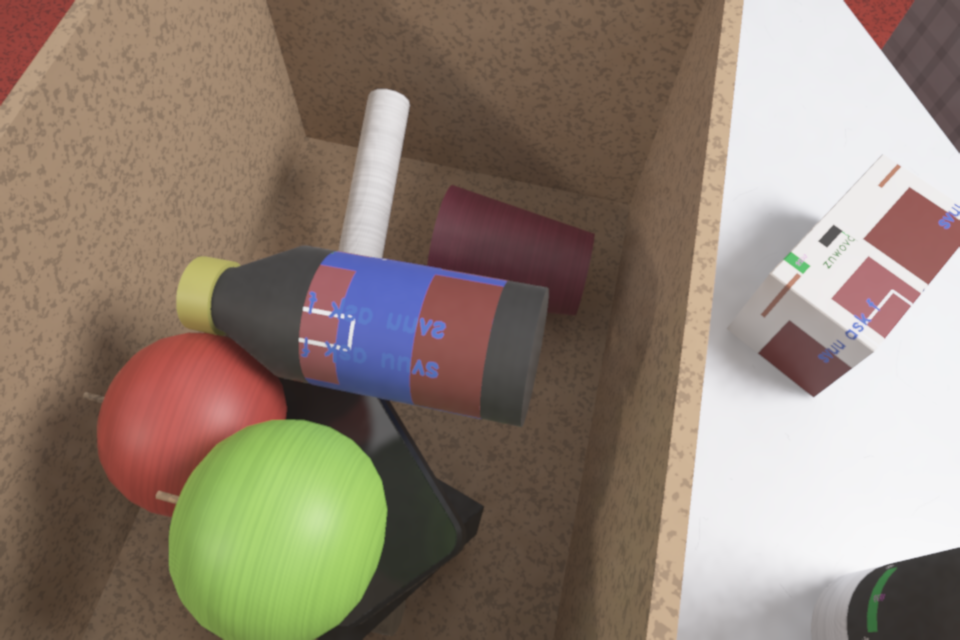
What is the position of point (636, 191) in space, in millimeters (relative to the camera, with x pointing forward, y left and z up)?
(482, -107, 88)

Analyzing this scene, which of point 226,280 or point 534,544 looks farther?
point 534,544

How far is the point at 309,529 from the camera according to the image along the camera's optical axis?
0.675 ft

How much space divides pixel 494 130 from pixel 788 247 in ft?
0.732

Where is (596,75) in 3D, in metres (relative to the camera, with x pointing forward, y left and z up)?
(0.410, -0.068, 0.142)

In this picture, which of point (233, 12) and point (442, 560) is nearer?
point (442, 560)

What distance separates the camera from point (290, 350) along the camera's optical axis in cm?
25.4

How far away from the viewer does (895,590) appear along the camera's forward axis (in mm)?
322

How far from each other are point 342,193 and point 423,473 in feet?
0.913

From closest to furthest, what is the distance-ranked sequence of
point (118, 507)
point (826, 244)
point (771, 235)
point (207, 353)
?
point (207, 353) < point (118, 507) < point (826, 244) < point (771, 235)

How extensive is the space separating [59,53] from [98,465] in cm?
19.7

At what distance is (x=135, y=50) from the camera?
31.2 centimetres

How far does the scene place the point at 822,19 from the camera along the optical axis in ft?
1.969

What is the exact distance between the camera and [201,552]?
204 mm

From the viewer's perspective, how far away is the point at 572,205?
1.661 ft

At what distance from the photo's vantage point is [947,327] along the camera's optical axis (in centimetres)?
47.4

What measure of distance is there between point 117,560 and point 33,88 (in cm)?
26.0
